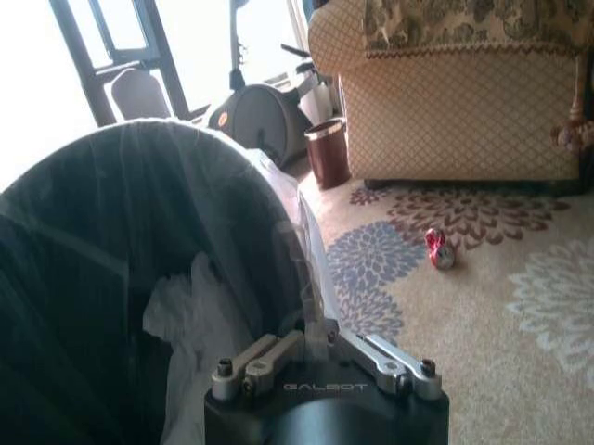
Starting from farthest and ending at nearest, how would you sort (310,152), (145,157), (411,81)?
(310,152) > (411,81) > (145,157)

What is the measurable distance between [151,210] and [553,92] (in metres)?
1.077

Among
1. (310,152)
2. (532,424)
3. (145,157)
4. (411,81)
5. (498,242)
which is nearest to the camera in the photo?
(145,157)

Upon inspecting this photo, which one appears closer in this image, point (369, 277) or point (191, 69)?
point (369, 277)

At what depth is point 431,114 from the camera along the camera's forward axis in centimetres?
110.7

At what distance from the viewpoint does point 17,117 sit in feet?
6.681

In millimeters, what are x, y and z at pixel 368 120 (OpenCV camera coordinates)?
(301, -353, 1306)

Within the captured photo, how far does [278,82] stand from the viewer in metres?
3.150

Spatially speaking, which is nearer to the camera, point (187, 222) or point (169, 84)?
point (187, 222)

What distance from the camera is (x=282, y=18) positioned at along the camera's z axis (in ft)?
9.897

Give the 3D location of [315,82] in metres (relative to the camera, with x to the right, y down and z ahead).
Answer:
(0.128, -0.900, 2.481)

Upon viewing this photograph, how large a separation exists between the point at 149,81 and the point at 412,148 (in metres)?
2.164

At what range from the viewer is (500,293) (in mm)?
714

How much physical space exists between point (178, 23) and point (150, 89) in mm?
597

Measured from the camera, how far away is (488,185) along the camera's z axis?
1104mm

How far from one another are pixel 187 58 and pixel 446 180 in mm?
2425

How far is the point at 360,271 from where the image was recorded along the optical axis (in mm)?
975

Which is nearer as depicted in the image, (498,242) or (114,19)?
(498,242)

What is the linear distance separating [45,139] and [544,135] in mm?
2862

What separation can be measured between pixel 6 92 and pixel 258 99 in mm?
1672

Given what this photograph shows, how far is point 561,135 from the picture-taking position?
0.744m

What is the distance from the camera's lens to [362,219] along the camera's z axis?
124.5 cm

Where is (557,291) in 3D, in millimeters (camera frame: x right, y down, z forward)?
(575, 106, 663)
